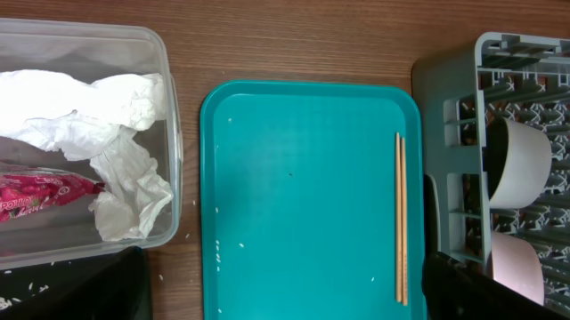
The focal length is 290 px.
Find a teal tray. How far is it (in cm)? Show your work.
Location: (297, 148)
Opposite edges: (201, 202), (421, 198)
Apparent span = √((421 − 201)² + (202 − 198)²) = 220 px
Physical span ≈ 30.3 cm
Distance from the camera = focal length × physical span ÷ apparent span = 290 × 30.3 ÷ 220 = 39.9 cm
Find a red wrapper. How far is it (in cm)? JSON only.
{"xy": [36, 188], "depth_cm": 24.2}
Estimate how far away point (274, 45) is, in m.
0.382
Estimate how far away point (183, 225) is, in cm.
34.6
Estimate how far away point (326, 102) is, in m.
0.394
